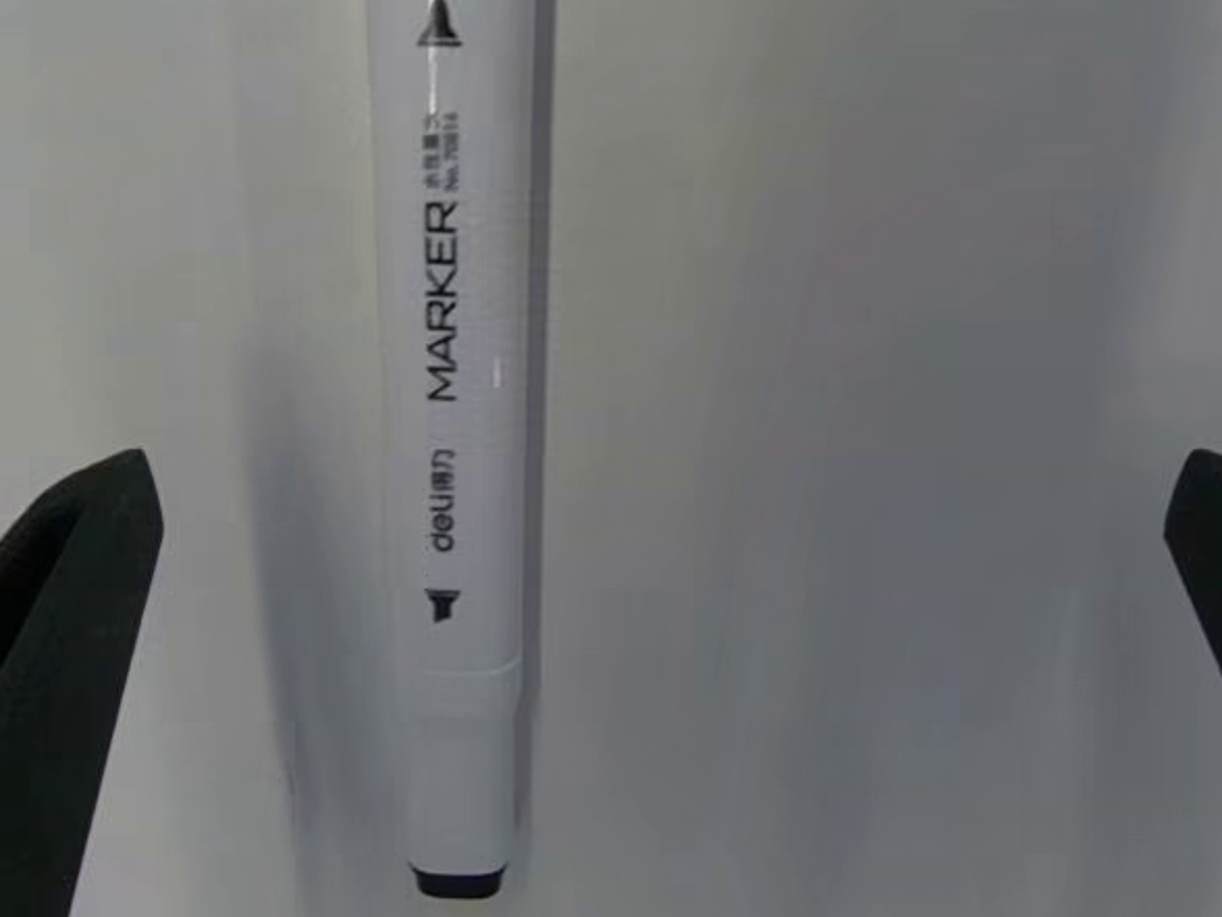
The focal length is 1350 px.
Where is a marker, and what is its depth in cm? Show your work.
Pixel: (454, 431)
Endpoints: (385, 344), (524, 344)
Span in the image = 524 - 385 = 139 px
Actual span ≈ 1.4 cm
Depth = focal length × actual span / span in the image = 1350 × 1.4 / 139 = 13.6 cm
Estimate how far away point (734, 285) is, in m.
0.149
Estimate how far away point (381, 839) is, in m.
0.189
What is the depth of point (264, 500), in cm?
16.5
